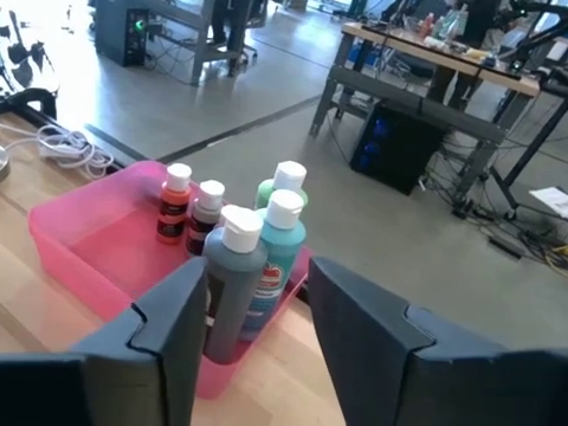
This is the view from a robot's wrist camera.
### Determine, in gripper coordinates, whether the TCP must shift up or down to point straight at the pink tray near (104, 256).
down

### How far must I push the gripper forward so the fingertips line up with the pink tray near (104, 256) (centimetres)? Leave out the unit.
29.9

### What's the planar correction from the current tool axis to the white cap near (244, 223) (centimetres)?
left 0.1 and down 5.0

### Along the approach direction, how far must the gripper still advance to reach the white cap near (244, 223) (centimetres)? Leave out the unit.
15.9

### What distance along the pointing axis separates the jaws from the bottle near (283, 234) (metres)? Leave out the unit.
0.192

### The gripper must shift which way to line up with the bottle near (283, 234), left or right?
right

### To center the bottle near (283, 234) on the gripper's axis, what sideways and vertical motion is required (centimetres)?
right 3.3 and down 7.5

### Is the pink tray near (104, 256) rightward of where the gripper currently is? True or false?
False

